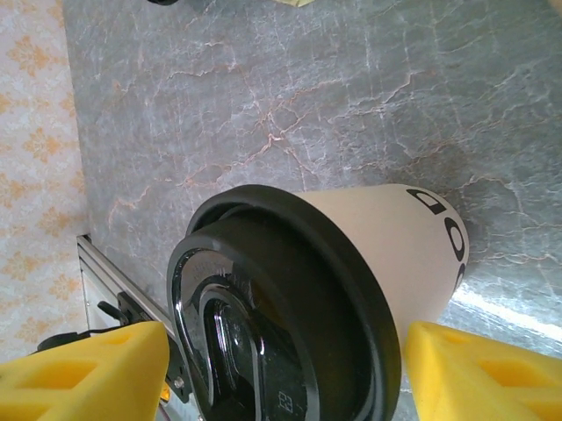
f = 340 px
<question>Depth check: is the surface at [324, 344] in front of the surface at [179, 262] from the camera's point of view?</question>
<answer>yes</answer>
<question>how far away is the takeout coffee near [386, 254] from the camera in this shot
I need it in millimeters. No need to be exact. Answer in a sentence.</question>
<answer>I'd say 97 mm.</answer>
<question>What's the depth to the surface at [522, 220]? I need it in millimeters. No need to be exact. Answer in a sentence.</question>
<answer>I'd say 148 mm.</answer>
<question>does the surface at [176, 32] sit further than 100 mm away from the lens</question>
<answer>yes</answer>
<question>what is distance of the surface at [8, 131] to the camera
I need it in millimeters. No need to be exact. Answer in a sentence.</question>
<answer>It's about 549 mm away.</answer>
